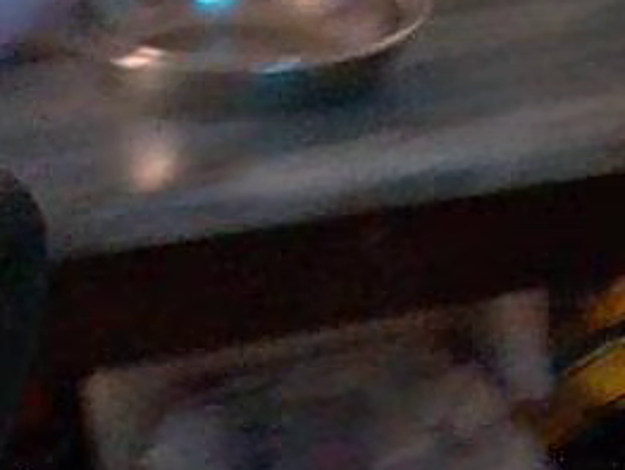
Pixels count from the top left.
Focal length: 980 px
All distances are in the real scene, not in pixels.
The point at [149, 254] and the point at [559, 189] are 16cm apart.
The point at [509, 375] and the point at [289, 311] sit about 63cm from each other.
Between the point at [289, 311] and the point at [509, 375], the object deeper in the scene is the point at [509, 375].
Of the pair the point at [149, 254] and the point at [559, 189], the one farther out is the point at [559, 189].
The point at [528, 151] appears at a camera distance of 37cm.
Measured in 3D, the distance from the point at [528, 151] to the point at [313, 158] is 8cm.
